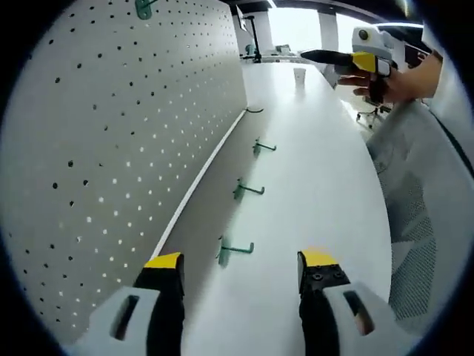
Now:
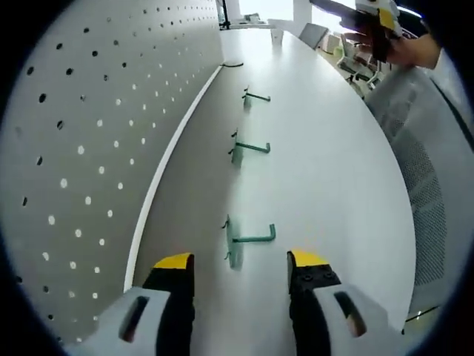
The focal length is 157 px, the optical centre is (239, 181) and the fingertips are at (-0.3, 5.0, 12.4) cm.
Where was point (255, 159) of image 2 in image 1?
[251, 198]
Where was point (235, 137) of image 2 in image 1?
[239, 181]
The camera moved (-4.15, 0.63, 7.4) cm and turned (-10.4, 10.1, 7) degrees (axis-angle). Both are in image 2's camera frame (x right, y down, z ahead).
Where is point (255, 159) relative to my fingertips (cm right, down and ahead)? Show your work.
Match in image 1: (251, 198)
Lens distortion: small
Corrected for the turn = (251, 198) rotated by (10.4, -10.1, -7) degrees = (223, 170)
Parallax in x = 223 - 255 = -32 px
Pixels from centre = 223 - 239 = -16 px
Depth = (focal length · move right - pixels from centre · move ahead) / parallax = (157 · (-4.15) - (-16) · 7.4) / (-32) = (-651.55 - (-118.4)) / (-32) = -533.15 / (-32) = 16.7 cm
Right of the camera = (x - centre x) · depth / focal length = (255 - 239) · 16.7 / 157 = 1.7 cm
Down from the camera = (y - centre y) · depth / focal length = (159 - 181) · 16.7 / 157 = -2.3 cm
Offset = (right, down, depth) - fingertips = (1.7, -2.3, 16.7) - (-0.3, 5.0, 12.4) = (2.0, -7.3, 4.3) cm
If I closed now, would that point be between the fingertips? no
